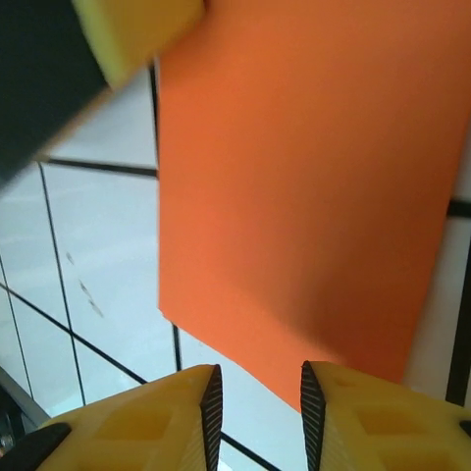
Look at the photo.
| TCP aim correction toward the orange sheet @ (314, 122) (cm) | 1.2 right, 5.6 up |
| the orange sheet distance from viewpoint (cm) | 9.3 |
